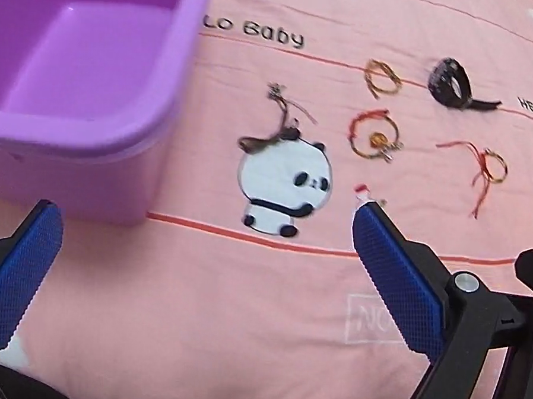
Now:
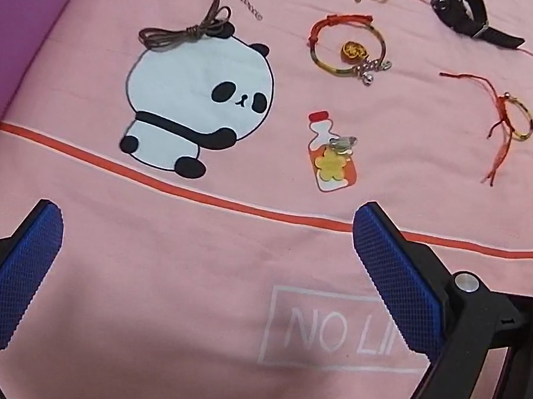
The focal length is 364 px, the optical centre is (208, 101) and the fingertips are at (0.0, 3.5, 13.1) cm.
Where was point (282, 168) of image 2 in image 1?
[343, 224]
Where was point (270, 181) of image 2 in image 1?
[337, 233]
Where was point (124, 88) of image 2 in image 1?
[238, 182]
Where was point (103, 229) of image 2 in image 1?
[243, 276]
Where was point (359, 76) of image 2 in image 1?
[383, 157]
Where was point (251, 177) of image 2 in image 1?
[325, 232]
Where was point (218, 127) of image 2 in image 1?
[302, 203]
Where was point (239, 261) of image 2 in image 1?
[326, 283]
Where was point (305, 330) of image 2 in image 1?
[369, 319]
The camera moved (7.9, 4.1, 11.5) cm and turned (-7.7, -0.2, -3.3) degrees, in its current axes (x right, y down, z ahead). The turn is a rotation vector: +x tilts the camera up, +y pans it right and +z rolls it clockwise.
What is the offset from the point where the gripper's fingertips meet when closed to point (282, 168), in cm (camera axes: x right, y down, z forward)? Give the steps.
Match in image 1: (343, 224)
Lens distortion: too large to triangulate
Depth ≈ 20.9 cm
Right of the camera ≈ 4.4 cm
Down from the camera ≈ 4.0 cm
From the fingertips = (right, down, depth) − fingertips = (4.4, 4.0, 20.9) − (0.0, 3.5, 13.1) = (4.4, 0.5, 7.8) cm
Between the fingers? no
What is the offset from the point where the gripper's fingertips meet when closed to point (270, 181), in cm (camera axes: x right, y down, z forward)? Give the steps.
Match in image 1: (337, 233)
Lens distortion: too large to triangulate
Depth ≈ 20.4 cm
Right of the camera ≈ 3.6 cm
Down from the camera ≈ 4.6 cm
From the fingertips = (right, down, depth) − fingertips = (3.6, 4.6, 20.4) − (0.0, 3.5, 13.1) = (3.6, 1.1, 7.3) cm
Between the fingers? no
